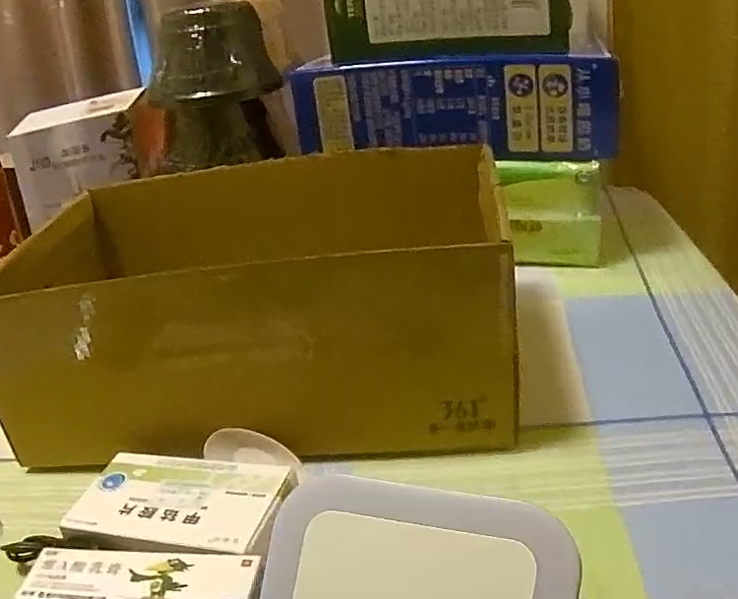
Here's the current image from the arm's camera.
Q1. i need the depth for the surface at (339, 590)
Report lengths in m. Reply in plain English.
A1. The distance between the lens and the surface at (339, 590) is 0.110 m.

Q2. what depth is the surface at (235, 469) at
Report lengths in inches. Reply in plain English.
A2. Measured from the camera, the surface at (235, 469) is 15.6 in away.

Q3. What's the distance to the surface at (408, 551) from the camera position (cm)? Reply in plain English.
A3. Along the camera's viewing axis, the surface at (408, 551) is 11.0 cm out.

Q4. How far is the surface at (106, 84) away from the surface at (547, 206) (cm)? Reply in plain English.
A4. In the real scene, the surface at (106, 84) and the surface at (547, 206) are separated by 128.3 cm, point to point.

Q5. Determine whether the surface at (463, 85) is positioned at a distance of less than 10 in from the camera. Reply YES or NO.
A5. NO.

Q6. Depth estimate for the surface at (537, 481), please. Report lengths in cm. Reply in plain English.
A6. In this image, the depth of the surface at (537, 481) is roughly 39.4 cm.

